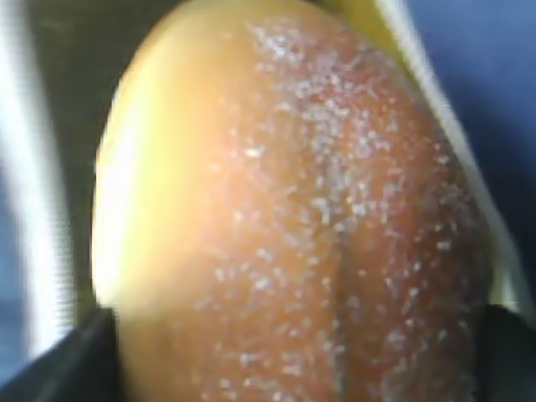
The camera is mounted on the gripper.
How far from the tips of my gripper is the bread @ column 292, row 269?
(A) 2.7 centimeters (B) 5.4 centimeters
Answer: (A) 2.7 centimeters
